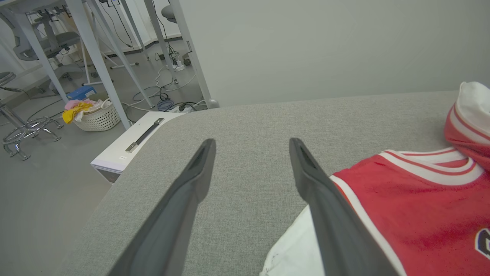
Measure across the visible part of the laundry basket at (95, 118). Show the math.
True size ≈ 11.8 cm
Endpoints: (93, 112), (100, 130)
Size in pixels = √((100 - 93)² + (130 - 112)²) = 19 px
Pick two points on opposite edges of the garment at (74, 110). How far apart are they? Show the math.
True size ≈ 16.7 cm
Endpoints: (63, 120), (86, 102)
Size in pixels = √((86 - 63)² + (120 - 102)²) = 29 px
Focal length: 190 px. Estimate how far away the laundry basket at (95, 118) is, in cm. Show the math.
Distance from the camera = focal length · true size / size in pixels = 190 · 11.8 / 19 = 118.0 cm
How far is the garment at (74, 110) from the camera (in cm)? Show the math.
Distance from the camera = focal length · true size / size in pixels = 190 · 16.7 / 29 = 109.4 cm
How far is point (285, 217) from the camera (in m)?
0.206
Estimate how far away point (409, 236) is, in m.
0.164
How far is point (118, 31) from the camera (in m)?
2.311
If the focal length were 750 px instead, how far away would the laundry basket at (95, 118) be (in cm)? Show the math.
Distance from the camera = focal length · true size / size in pixels = 750 · 11.8 / 19 = 465.8 cm
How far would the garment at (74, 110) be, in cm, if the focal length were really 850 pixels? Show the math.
Distance from the camera = focal length · true size / size in pixels = 850 · 16.7 / 29 = 489.5 cm
